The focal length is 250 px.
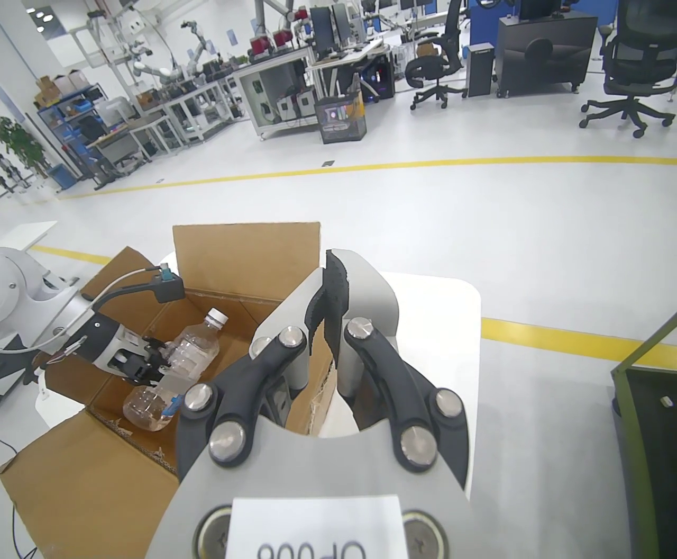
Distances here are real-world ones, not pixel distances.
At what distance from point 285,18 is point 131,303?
377.9 cm

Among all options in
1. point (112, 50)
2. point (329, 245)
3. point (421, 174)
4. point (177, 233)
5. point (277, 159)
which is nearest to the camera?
point (177, 233)

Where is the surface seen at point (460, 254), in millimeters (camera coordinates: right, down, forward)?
(695, -73, 1349)

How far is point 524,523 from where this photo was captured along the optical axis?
24.27 inches

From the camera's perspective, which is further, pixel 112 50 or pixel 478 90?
pixel 112 50

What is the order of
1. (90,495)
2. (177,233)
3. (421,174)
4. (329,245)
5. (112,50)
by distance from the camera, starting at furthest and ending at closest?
(112,50) > (421,174) > (329,245) > (177,233) > (90,495)

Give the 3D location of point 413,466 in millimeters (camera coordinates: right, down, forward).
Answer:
(18, 43, 52)

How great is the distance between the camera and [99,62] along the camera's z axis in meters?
3.90

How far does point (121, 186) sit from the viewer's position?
12.109 ft

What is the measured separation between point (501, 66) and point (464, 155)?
1.44 metres

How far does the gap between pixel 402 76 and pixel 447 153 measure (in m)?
2.48

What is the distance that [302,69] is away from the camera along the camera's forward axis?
2997mm

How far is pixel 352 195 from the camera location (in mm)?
2003

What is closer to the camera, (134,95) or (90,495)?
(90,495)

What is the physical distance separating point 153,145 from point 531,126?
5.46 m

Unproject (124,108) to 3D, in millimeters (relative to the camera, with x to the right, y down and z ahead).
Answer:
(-3445, -2638, 3944)

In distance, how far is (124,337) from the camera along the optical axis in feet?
1.00

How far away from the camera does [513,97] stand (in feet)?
8.88

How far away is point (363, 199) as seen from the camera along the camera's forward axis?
1.93 m

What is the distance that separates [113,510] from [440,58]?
3.46 m

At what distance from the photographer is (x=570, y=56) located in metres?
2.12

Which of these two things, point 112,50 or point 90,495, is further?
point 112,50

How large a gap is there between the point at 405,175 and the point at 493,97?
6.461ft
